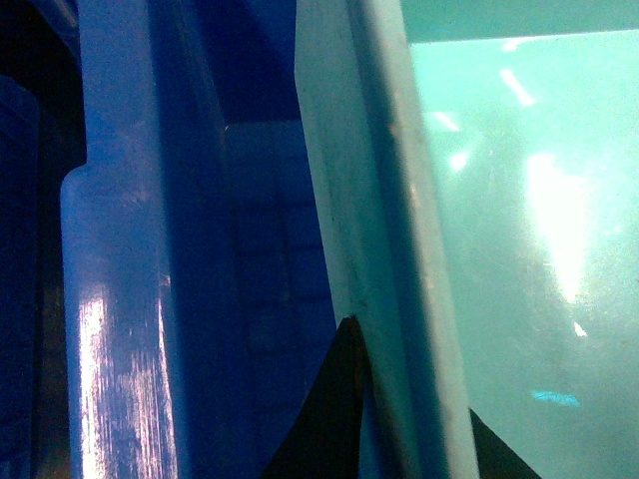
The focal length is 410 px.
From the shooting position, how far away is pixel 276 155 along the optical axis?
0.266 m

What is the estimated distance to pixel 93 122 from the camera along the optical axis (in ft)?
0.328

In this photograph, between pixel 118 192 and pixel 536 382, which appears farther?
pixel 536 382

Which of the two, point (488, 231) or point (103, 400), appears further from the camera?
point (488, 231)

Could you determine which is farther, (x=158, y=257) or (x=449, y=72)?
(x=449, y=72)

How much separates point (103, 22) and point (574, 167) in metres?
0.169

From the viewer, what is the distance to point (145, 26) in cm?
10.9

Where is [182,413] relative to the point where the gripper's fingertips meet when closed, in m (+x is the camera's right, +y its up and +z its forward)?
(-0.040, -0.013, -0.014)

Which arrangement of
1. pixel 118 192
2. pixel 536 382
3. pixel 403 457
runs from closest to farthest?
1. pixel 403 457
2. pixel 118 192
3. pixel 536 382

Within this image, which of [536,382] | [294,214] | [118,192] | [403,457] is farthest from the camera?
[294,214]

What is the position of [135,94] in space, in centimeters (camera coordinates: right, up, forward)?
(-5.0, 4.0, 10.3)

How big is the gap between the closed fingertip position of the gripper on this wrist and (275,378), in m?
0.151

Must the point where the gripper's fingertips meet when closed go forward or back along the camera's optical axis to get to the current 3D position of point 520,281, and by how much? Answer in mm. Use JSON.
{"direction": "forward", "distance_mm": 52}

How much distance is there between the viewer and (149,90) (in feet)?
0.343

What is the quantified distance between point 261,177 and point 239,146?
0.025m

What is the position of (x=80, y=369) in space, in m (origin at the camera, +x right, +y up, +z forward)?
(-0.054, -0.026, 0.086)

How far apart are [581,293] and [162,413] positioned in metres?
0.151

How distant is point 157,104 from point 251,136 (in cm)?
16.5

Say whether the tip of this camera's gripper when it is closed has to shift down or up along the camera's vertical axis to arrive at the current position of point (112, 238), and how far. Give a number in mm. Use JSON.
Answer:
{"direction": "up", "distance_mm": 25}

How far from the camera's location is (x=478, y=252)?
15.0 cm

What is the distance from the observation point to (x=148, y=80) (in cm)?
10.5

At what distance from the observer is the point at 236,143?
0.264 meters

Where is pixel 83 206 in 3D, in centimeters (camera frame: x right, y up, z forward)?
(-5.7, 1.0, 9.4)

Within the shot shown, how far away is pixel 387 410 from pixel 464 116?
0.389ft

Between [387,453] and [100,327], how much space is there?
0.066 meters

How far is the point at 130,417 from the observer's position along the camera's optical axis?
8.4 cm

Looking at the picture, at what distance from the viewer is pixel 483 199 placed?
0.154m
